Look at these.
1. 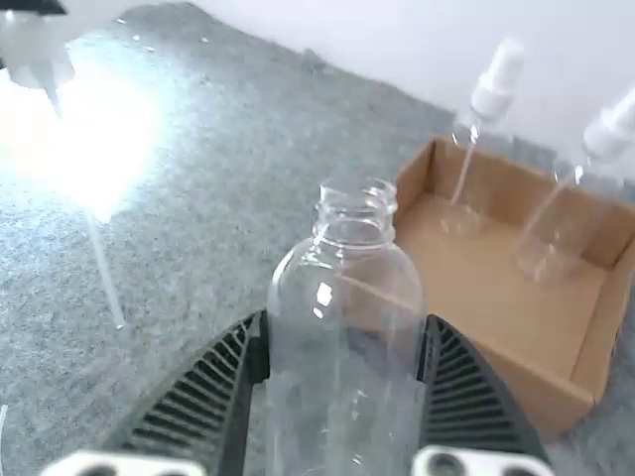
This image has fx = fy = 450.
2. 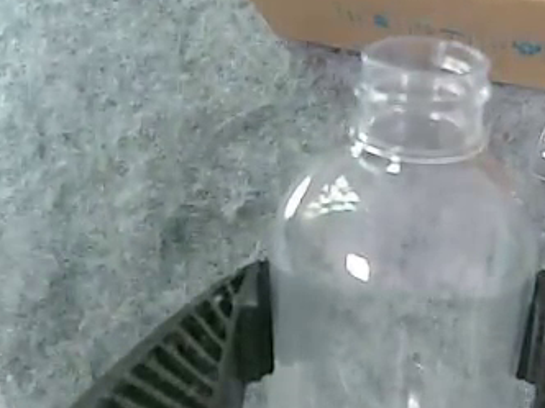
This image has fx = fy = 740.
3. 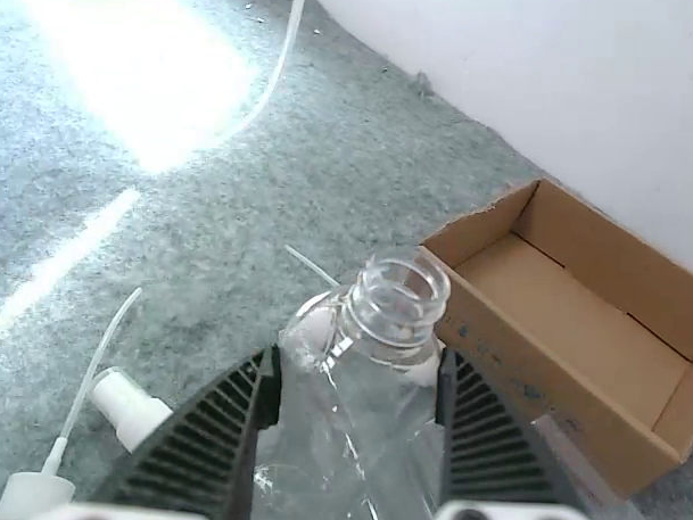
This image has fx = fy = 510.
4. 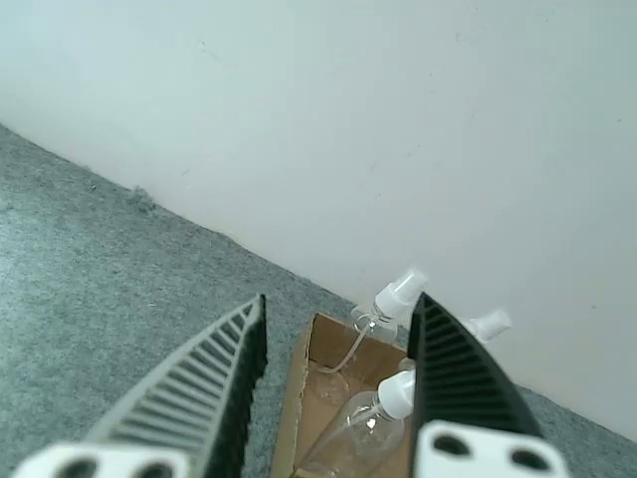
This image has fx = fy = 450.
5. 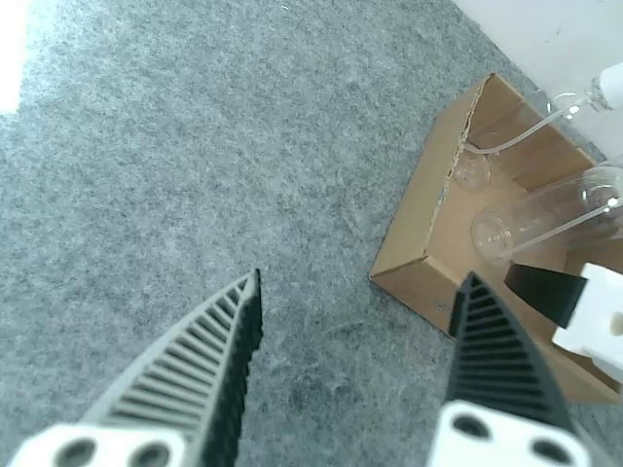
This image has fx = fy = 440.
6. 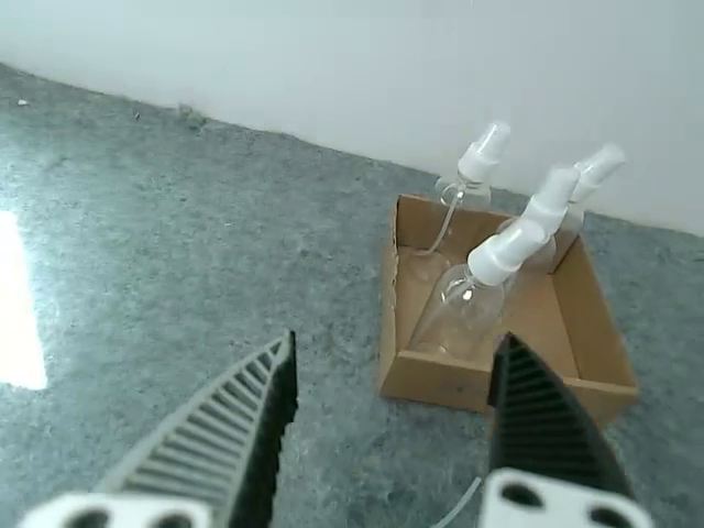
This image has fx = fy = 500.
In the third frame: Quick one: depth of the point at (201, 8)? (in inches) 22.1
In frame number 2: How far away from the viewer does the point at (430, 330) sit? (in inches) 4.7
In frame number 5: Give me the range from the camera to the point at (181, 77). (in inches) 10.1
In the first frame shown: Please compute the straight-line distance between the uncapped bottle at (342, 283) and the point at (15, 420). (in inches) 9.5
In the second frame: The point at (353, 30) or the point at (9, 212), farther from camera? point at (9, 212)
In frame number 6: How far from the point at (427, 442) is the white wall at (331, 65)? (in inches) 13.8
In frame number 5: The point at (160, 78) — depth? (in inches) 9.9
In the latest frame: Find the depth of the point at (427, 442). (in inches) 12.4
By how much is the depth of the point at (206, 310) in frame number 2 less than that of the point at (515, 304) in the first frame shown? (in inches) 6.9
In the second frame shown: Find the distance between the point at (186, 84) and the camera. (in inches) 10.9
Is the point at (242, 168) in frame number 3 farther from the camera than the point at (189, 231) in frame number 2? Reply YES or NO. YES
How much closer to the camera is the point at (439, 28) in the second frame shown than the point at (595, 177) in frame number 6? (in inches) 3.1
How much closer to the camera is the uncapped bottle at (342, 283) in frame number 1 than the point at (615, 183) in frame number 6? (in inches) 16.1
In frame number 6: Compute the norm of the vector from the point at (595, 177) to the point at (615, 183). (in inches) 10.5
